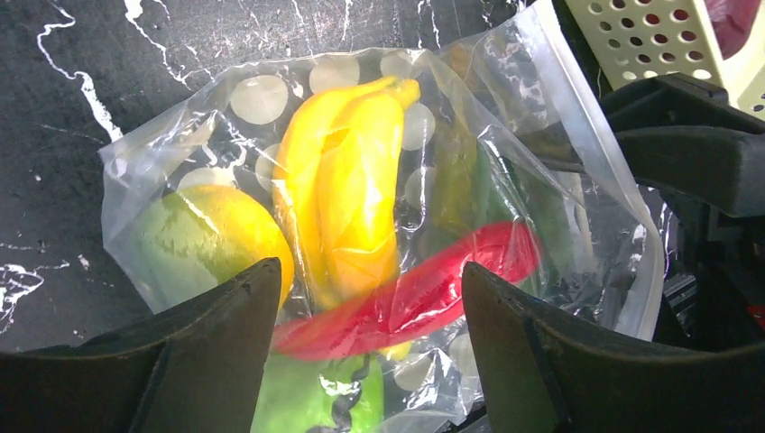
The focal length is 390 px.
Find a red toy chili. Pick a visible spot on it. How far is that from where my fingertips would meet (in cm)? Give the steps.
Where the fingertips would meet: pixel (369, 266), depth ≈ 14.9 cm
Red toy chili: pixel (412, 306), depth ≈ 16.6 cm
Ahead = object depth - fingertip depth = 16.6 - 14.9 = 1.7 cm
Right of the fingertips ≈ 1.8 cm
Down from the fingertips ≈ 1.9 cm
Distance = √(ahead² + right² + down²) = √(1.7² + 1.8² + 1.9²) = 3.1 cm
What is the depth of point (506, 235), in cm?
17.9
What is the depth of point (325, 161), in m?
0.166
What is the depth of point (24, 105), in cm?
16.8
